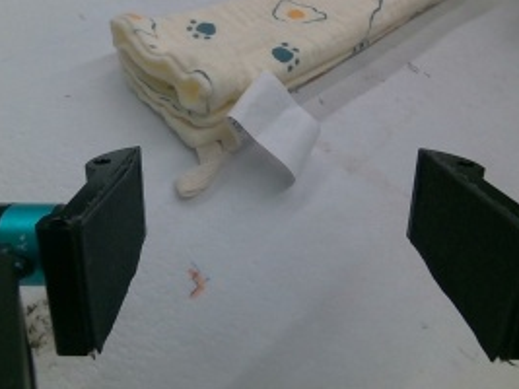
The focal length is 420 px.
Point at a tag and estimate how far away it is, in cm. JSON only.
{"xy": [273, 125], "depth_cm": 17.9}
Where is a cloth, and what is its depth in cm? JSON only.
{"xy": [292, 18], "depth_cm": 23.2}
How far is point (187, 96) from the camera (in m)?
0.18
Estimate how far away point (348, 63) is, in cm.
25.4
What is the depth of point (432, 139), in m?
0.22
